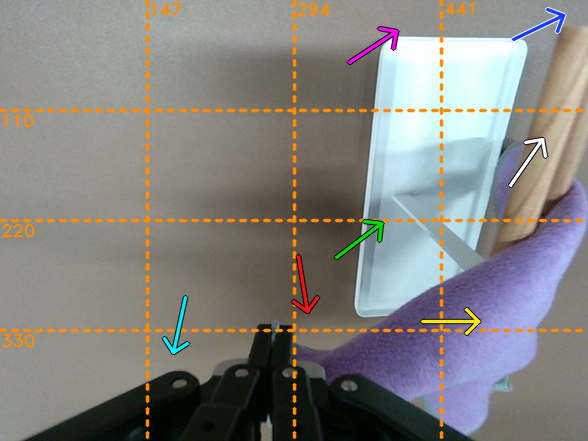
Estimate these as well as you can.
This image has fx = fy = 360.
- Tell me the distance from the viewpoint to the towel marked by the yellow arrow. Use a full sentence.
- From the lens, the towel marked by the yellow arrow is about 6.0 inches away.
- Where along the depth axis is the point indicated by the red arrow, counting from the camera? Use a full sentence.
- Looking through the camera, the point indicated by the red arrow is about 13.6 inches away.
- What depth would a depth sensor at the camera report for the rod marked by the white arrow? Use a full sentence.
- The camera sees the rod marked by the white arrow at a depth of 6.0 inches.
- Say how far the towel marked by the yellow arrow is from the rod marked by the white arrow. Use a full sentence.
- The segment joining the towel marked by the yellow arrow and the rod marked by the white arrow has a length of 3.3 inches.
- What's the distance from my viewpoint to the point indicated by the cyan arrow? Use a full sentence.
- The point indicated by the cyan arrow lies at roughly 13.8 inches from the camera.
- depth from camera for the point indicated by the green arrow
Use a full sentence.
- The depth of the point indicated by the green arrow is 12.2 inches.
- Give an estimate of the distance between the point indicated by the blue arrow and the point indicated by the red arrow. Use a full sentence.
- Going straight from the point indicated by the blue arrow to the point indicated by the red arrow covers 12.2 inches.
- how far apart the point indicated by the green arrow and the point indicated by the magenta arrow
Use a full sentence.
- In the real scene, the point indicated by the green arrow and the point indicated by the magenta arrow are separated by 5.8 inches, point to point.
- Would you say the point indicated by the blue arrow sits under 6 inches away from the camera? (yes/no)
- no
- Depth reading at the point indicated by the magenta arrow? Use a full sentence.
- The point indicated by the magenta arrow has a depth from the camera of 9.7 inches.
